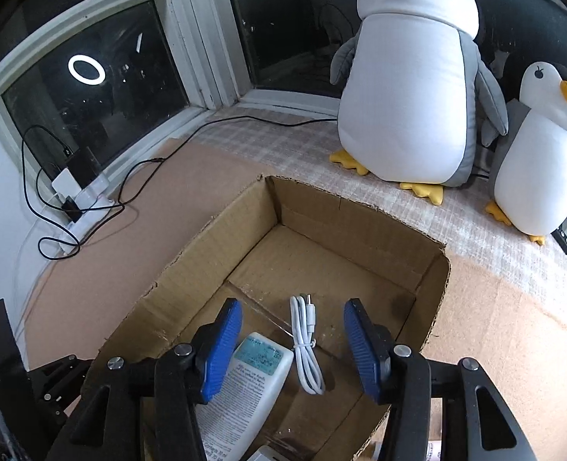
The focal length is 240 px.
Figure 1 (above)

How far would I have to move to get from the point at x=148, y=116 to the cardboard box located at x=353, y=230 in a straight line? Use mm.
roughly 506 millimetres
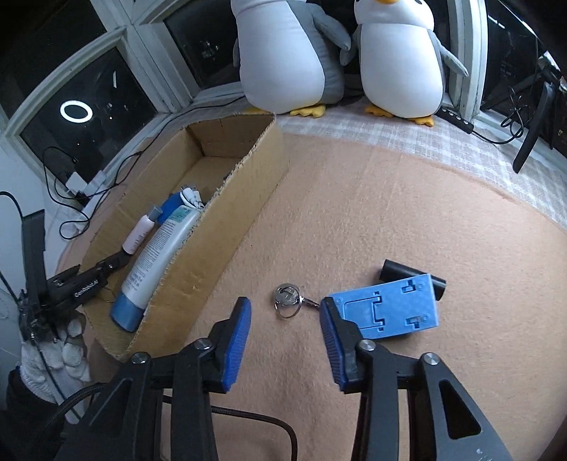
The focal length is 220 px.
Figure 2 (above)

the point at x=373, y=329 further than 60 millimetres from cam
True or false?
true
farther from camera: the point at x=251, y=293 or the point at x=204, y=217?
the point at x=251, y=293
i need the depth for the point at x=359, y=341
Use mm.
roughly 77 millimetres
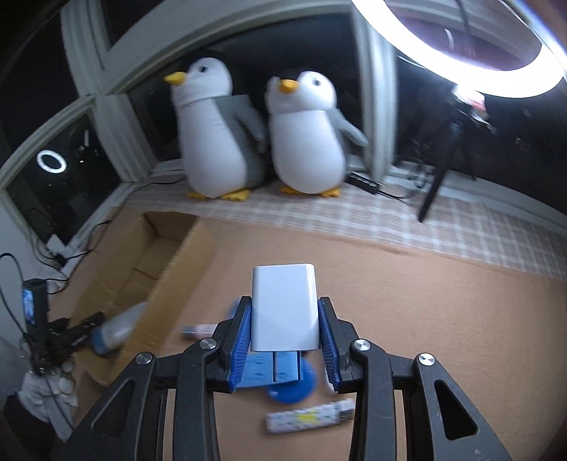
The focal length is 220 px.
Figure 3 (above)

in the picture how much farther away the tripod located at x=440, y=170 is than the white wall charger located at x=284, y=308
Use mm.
roughly 137 millimetres
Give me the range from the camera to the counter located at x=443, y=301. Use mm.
roughly 207 millimetres
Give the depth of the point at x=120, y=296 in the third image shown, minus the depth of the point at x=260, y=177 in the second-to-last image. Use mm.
107 millimetres
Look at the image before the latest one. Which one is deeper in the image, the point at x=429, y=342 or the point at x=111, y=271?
the point at x=111, y=271
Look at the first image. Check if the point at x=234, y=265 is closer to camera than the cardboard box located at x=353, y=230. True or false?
false
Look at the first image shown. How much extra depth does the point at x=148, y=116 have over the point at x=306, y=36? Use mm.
roughly 113 millimetres
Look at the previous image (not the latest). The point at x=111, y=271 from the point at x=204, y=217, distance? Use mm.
roughly 175 millimetres
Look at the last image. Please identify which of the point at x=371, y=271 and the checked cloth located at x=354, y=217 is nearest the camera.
the point at x=371, y=271
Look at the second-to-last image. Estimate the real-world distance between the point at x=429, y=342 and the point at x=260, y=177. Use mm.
roughly 196 millimetres
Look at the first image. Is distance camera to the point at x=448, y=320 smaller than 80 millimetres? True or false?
false
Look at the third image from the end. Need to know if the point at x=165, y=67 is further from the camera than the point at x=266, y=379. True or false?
true
